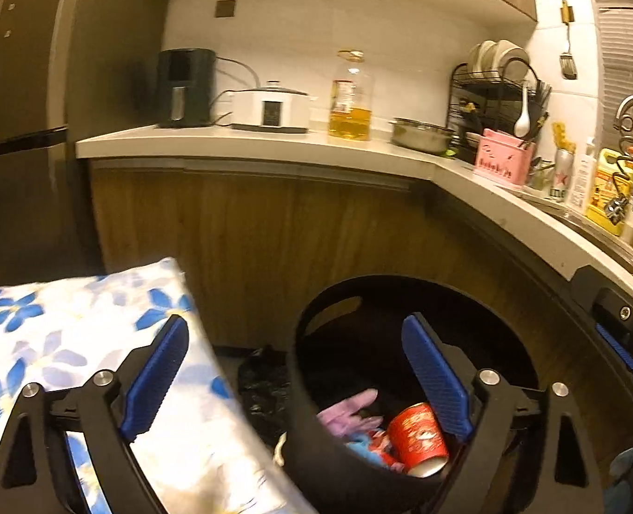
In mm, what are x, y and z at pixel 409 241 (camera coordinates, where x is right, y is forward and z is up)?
(264, 786, 43)

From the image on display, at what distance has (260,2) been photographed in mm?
831

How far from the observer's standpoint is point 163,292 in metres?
0.341

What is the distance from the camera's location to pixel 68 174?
536mm

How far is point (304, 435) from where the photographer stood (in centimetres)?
17.0

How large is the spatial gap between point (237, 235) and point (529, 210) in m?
0.668

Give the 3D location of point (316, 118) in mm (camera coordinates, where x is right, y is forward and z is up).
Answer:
(5, 1096, 570)

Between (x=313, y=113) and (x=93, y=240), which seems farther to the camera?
(x=313, y=113)

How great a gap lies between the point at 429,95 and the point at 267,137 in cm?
88.6

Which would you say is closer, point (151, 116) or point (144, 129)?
point (144, 129)

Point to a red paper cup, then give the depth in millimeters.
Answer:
(418, 439), 267 millimeters

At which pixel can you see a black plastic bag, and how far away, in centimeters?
(262, 385), 76.6 centimeters

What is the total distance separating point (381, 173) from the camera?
69.4 cm

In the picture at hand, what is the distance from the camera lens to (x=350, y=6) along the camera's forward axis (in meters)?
0.870

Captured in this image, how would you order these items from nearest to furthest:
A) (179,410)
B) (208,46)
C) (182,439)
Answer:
(182,439) < (179,410) < (208,46)

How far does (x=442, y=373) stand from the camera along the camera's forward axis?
80 mm

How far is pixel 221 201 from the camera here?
0.693 meters

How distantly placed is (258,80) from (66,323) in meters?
1.105

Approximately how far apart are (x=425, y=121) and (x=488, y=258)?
0.914 metres

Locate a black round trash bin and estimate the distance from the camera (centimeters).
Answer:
[325,464], 16.0 centimeters
